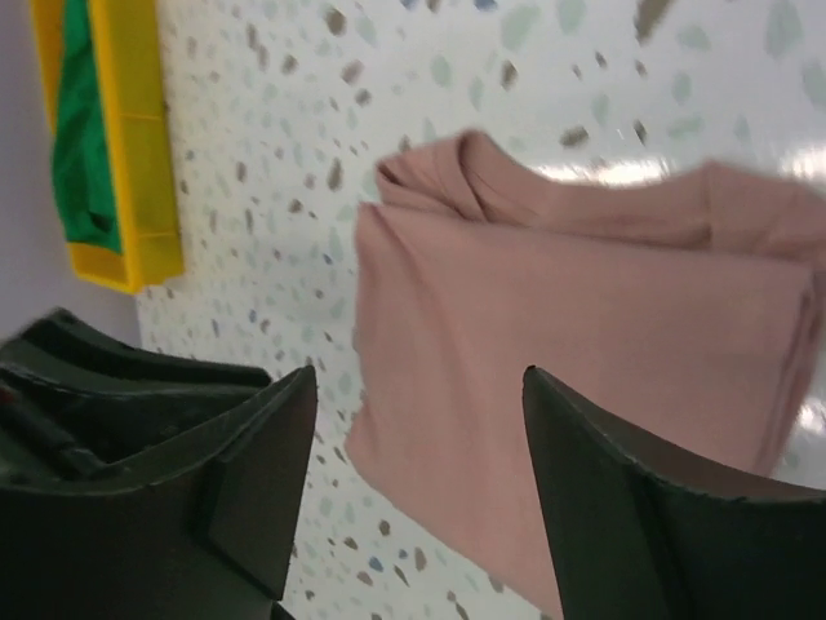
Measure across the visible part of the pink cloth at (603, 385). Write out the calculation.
Real span: about 24.9 cm
Endpoints: (360, 354), (795, 411)
Span in the image = sqrt((795 - 360)^2 + (411 - 354)^2) = 439 px
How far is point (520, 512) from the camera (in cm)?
29.8
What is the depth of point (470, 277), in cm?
28.1
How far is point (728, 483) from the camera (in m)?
0.065
